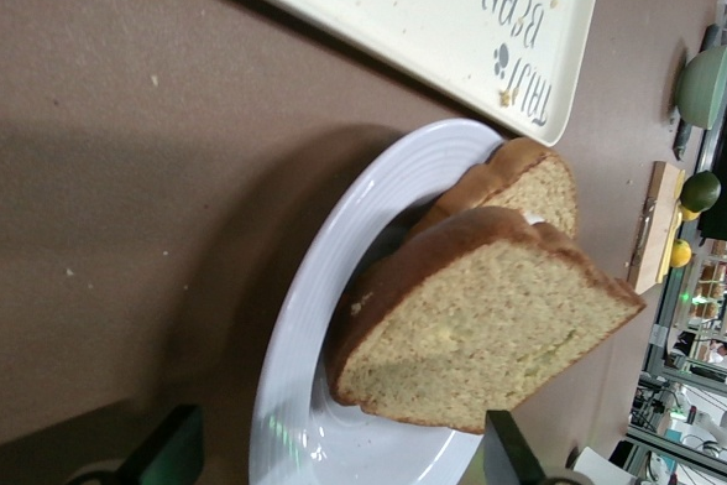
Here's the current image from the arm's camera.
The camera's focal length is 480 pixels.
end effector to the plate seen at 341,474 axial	4.9 centimetres.
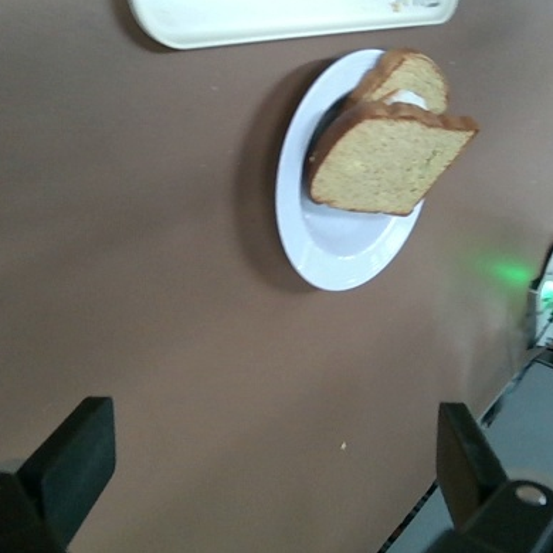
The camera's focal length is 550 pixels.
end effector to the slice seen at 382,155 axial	30.5 centimetres.
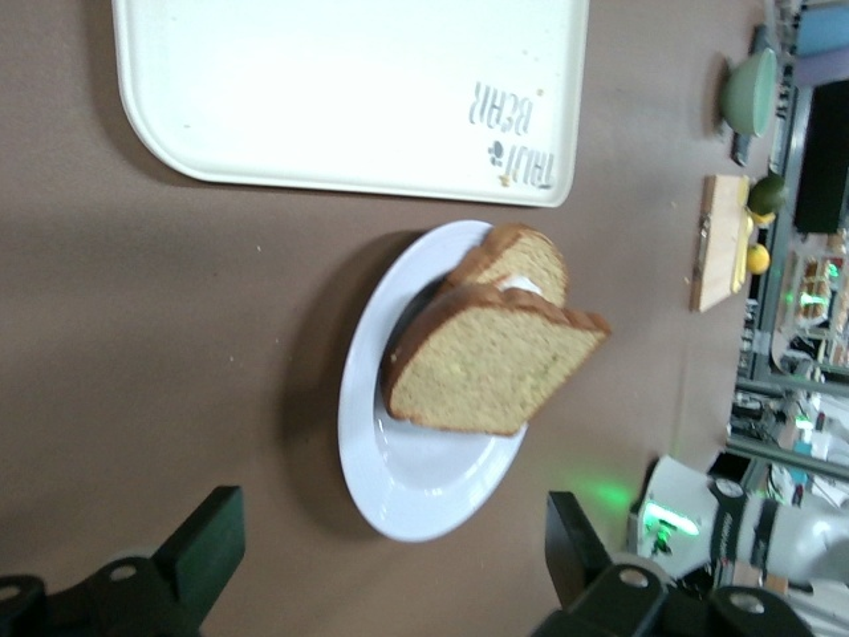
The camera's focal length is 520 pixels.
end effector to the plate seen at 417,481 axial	18.5 centimetres.
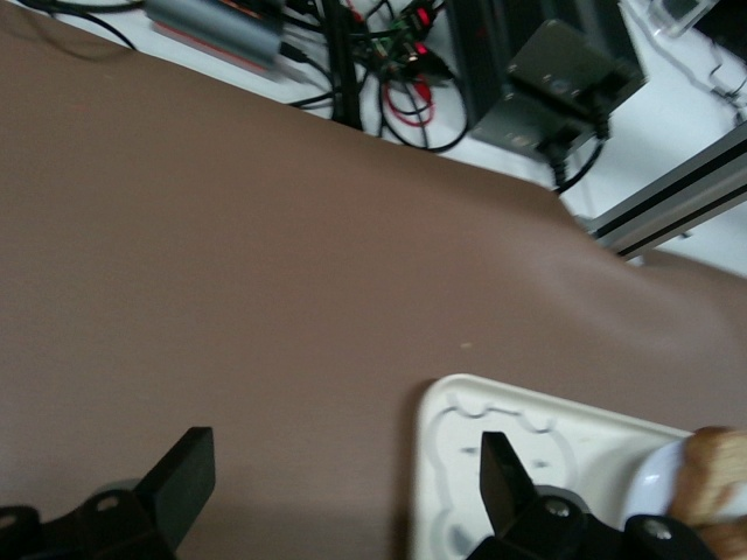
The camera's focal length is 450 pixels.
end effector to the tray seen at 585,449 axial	15.6 centimetres.
